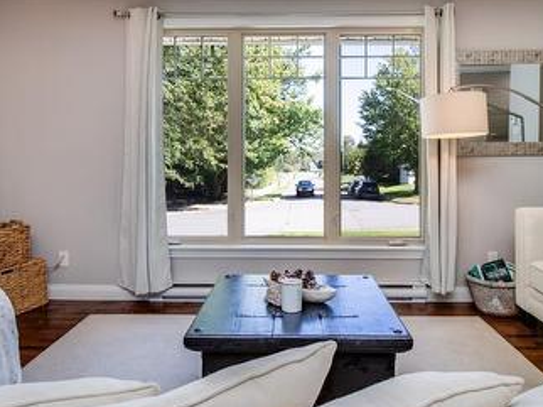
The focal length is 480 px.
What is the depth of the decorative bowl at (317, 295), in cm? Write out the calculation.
Edges: (302, 295), (335, 293)
Physical size ~ 15.8 cm
Size in the image = sqrt((335 - 302)**2 + (295 - 293)**2) = 33 px
Depth = focal length * physical size / size in the image = 480 * 15.8 / 33 = 229.8 cm
